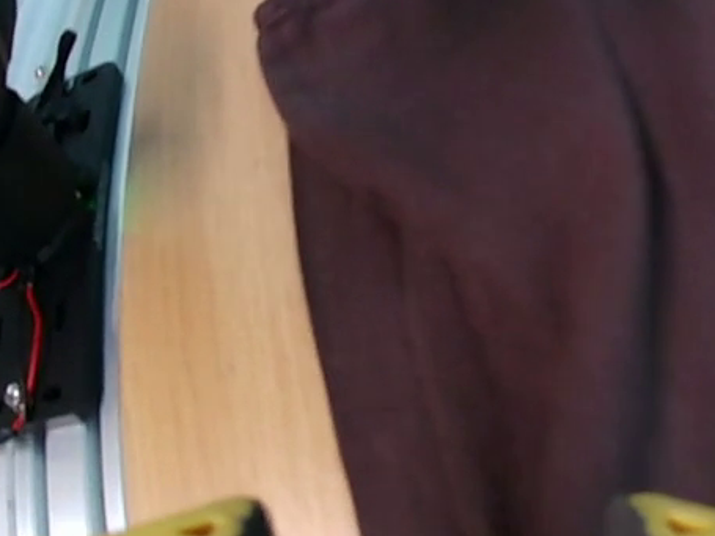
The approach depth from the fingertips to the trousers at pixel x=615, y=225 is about 5.2 inches.
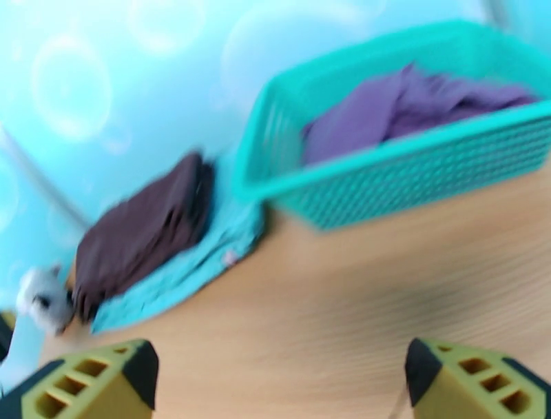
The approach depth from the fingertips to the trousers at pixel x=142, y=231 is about 10.2 inches.
